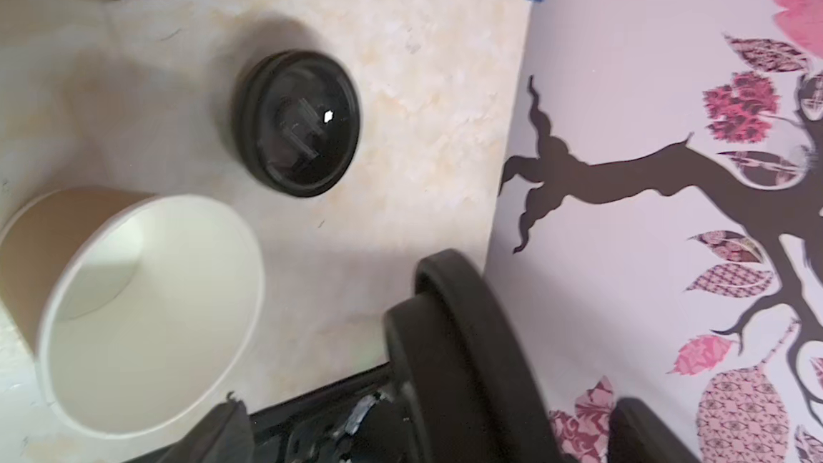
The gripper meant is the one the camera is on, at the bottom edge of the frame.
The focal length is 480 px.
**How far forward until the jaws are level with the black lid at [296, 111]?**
243 mm

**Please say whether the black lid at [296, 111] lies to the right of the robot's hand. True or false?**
false

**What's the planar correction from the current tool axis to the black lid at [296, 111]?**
86 mm left / 31 mm down

